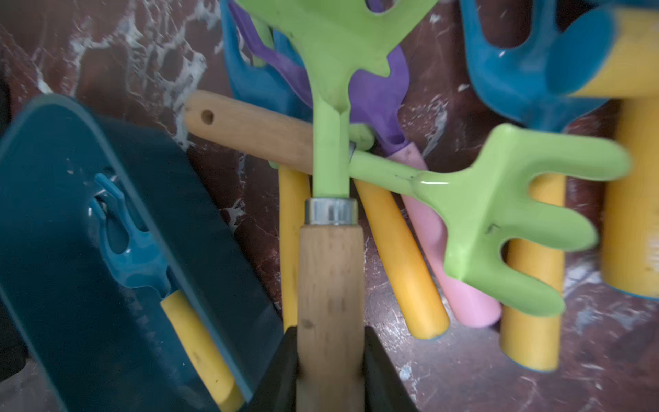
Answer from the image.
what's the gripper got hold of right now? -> wooden handle of a green garden tool
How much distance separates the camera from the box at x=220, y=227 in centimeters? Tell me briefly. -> The box at x=220, y=227 sits about 17.1 centimeters away.
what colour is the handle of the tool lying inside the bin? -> yellow
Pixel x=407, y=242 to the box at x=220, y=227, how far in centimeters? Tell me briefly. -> I get 13.1 centimeters.
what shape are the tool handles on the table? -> cylindrical, like rods
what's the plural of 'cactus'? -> cacti or cactuses
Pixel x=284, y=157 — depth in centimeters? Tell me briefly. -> Around 11.6 centimeters.
